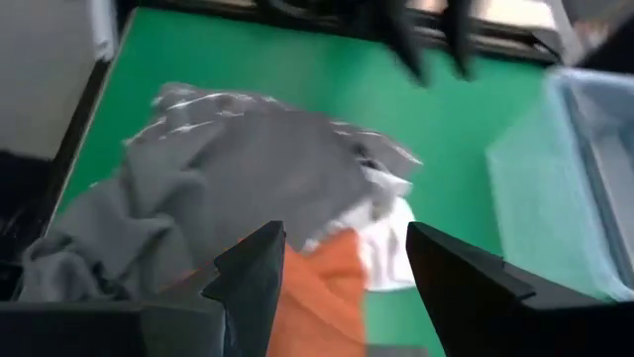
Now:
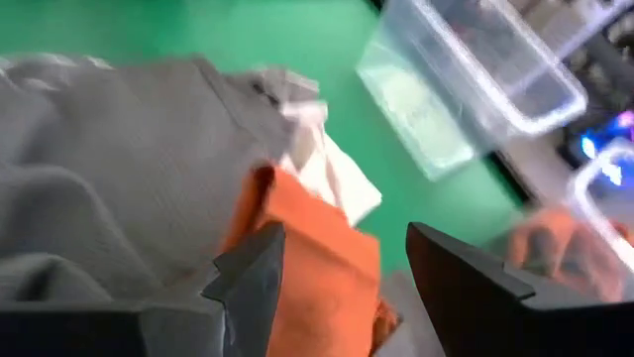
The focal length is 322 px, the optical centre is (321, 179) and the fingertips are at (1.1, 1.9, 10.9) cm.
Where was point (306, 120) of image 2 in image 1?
[389, 187]
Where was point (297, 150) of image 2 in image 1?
[368, 211]
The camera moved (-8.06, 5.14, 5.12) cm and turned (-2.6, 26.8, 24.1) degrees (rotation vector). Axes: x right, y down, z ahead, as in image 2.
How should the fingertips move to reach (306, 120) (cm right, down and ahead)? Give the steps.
Match in image 1: (389, 187)
Lens distortion: small
Corrected for the turn = (389, 187) rotated by (2.6, -26.8, -24.1) degrees = (234, 176)
Parallax in x = 234 - 306 = -72 px
Pixels from centre = 234 - 321 = -87 px
Depth = (focal length * move right - pixels from centre * move ahead) / parallax = (322 * (-8.06) - (-87) * 5.12) / (-72) = (-2595.32 - (-445.44)) / (-72) = -2149.88 / (-72) = 29.9 cm
Right of the camera = (x - centre x) * depth / focal length = (306 - 321) * 29.9 / 322 = -1.4 cm
Down from the camera = (y - centre y) * depth / focal length = (120 - 179) * 29.9 / 322 = -5.5 cm
Offset = (right, down, depth) - fingertips = (-1.4, -5.5, 29.9) - (1.1, 1.9, 10.9) = (-2.5, -7.4, 19.0) cm
Between the fingers? no
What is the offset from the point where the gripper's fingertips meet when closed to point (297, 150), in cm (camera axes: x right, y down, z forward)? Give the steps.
Match in image 1: (368, 211)
Lens distortion: small
Corrected for the turn = (368, 211) rotated by (2.6, -26.8, -24.1) degrees = (225, 207)
Parallax in x = 225 - 297 = -72 px
Pixels from centre = 225 - 321 = -96 px
Depth = (focal length * move right - pixels from centre * move ahead) / parallax = (322 * (-8.06) - (-96) * 5.12) / (-72) = (-2595.32 - (-491.52)) / (-72) = -2103.8 / (-72) = 29.2 cm
Right of the camera = (x - centre x) * depth / focal length = (297 - 321) * 29.2 / 322 = -2.2 cm
Down from the camera = (y - centre y) * depth / focal length = (150 - 179) * 29.2 / 322 = -2.6 cm
Offset = (right, down, depth) - fingertips = (-2.2, -2.6, 29.2) - (1.1, 1.9, 10.9) = (-3.3, -4.5, 18.3) cm
Between the fingers? no
